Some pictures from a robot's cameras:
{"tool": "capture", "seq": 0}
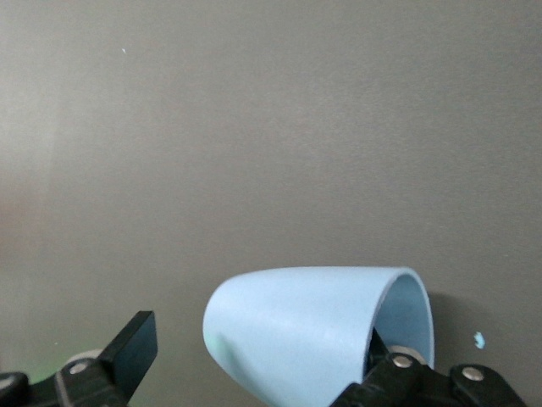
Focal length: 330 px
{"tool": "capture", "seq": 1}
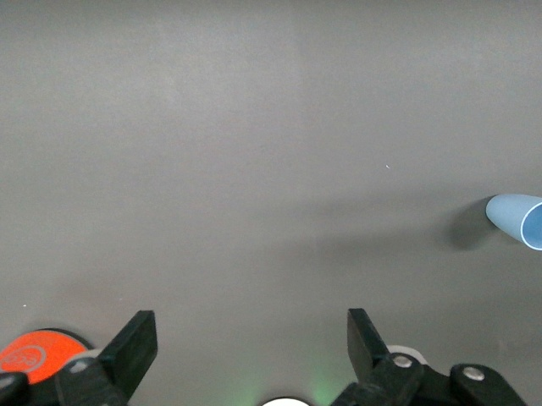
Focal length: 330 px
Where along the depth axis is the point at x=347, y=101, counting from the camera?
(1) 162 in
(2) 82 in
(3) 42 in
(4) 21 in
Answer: (4) 21 in
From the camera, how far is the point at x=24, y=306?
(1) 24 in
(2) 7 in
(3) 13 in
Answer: (1) 24 in
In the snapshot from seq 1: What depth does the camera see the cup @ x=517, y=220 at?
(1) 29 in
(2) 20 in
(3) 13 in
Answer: (2) 20 in
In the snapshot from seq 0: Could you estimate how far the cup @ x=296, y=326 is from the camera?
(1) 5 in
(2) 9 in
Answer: (1) 5 in
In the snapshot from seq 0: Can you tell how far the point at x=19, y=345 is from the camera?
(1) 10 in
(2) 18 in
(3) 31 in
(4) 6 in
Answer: (2) 18 in
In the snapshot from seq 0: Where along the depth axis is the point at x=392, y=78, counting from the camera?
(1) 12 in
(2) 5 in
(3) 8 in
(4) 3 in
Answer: (3) 8 in
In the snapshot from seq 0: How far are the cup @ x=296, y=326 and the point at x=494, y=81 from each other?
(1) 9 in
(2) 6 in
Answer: (2) 6 in
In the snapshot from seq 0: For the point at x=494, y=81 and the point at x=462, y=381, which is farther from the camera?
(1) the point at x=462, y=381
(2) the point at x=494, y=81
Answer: (2) the point at x=494, y=81
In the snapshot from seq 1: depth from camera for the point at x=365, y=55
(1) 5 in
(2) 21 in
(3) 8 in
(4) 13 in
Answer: (2) 21 in
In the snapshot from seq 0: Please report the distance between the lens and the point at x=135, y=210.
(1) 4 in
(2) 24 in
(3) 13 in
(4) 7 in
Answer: (3) 13 in
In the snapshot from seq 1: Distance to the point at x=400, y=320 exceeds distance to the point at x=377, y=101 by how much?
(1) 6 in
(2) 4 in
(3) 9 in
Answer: (2) 4 in
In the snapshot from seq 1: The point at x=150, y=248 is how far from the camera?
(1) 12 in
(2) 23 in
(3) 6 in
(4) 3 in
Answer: (2) 23 in
